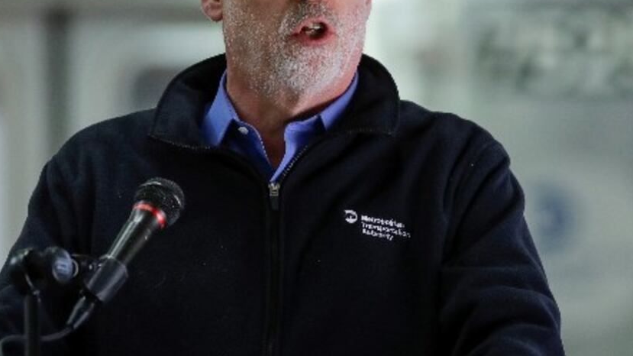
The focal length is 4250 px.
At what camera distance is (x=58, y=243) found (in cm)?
589

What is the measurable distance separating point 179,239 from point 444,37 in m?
5.19

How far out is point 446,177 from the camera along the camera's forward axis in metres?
5.73

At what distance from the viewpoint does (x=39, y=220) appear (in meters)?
5.93

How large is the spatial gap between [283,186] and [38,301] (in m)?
0.84

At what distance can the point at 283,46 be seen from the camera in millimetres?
5851

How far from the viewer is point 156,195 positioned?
5152 millimetres

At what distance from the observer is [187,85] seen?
6.23 m

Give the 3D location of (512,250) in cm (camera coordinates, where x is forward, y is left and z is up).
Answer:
(561, -26, -10)

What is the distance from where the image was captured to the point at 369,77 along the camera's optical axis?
6.08 m

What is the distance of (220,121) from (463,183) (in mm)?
465

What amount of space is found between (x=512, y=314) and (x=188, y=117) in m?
0.72

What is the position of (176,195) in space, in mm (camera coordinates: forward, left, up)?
(5183, 171, -22)

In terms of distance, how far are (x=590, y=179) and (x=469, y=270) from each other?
5.19 meters

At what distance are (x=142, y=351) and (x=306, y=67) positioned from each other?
462 mm

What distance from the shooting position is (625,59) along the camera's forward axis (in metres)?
10.8

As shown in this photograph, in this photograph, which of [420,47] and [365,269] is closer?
[365,269]

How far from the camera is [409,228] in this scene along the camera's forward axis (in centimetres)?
569

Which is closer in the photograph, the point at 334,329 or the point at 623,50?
the point at 334,329

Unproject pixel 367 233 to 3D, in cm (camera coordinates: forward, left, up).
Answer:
(570, -7, -7)
